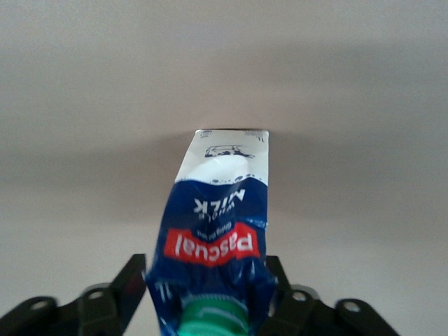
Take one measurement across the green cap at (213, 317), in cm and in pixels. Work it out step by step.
Actual span ~ 2.9 cm
Edge pixels: (182, 317), (247, 317)
Apparent span = 247 - 182 = 65 px
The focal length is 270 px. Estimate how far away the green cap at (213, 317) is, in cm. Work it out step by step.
Depth = focal length * actual span / apparent span = 270 * 2.9 / 65 = 12.0 cm
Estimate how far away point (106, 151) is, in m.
0.286
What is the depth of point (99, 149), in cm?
28.4
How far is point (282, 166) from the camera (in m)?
0.297
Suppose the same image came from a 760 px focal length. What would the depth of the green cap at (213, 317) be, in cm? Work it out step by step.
Depth = focal length * actual span / apparent span = 760 * 2.9 / 65 = 33.9 cm
